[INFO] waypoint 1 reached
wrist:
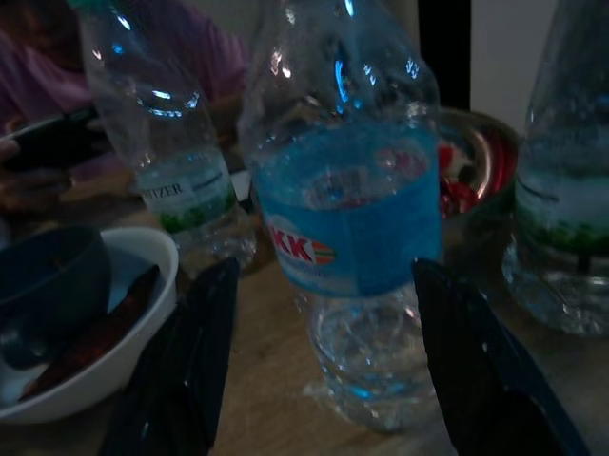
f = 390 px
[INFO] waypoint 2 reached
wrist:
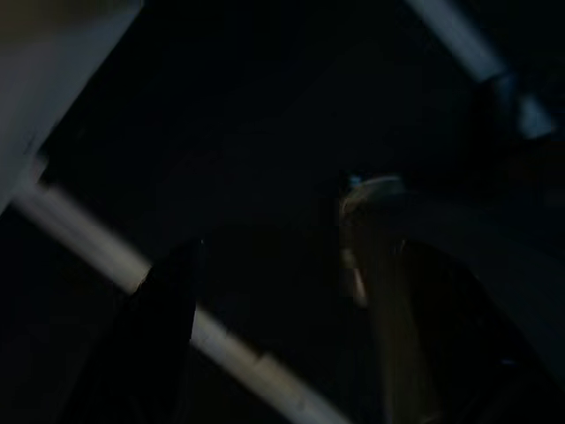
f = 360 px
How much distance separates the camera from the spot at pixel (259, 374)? The camera is 609 mm from the spot at pixel (259, 374).
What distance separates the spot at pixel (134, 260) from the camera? Roughly 547 mm.
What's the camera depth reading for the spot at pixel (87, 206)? That's 528 mm.
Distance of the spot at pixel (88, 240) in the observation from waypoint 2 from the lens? Roughly 540 mm.
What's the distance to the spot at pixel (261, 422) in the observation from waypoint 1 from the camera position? Roughly 207 mm from the viewpoint.
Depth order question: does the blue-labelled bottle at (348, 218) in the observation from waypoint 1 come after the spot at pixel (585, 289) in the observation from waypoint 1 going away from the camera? No.
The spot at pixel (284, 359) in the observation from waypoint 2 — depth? Its depth is about 599 mm.
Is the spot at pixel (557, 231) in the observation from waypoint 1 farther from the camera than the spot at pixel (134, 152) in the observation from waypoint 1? No.
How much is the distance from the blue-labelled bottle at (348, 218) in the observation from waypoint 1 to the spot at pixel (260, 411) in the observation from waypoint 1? Just about 144 mm.
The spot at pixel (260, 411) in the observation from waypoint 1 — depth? Estimated at 212 mm.
